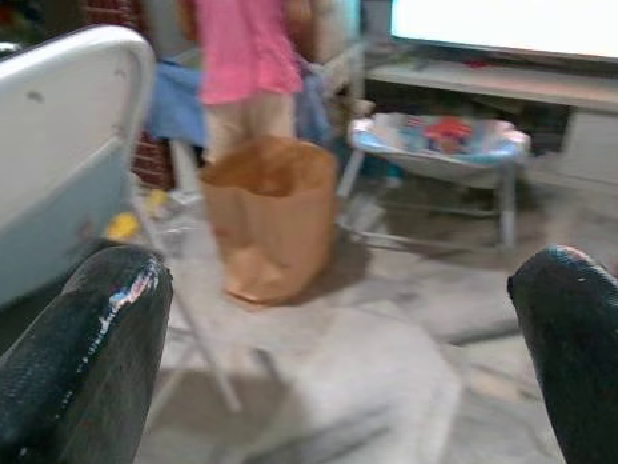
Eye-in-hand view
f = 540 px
1. please estimate depth for the point at (397, 412)
[1] 101.8cm [2] 58.3cm
[1] 101.8cm
2. Order the point at (93, 386) and the point at (318, 340) by distance to the camera: which is closest?
[1] the point at (93, 386) [2] the point at (318, 340)
[1] the point at (93, 386)
3. Depth reading at the point at (9, 244)?
[1] 59.3cm [2] 27.6cm
[1] 59.3cm
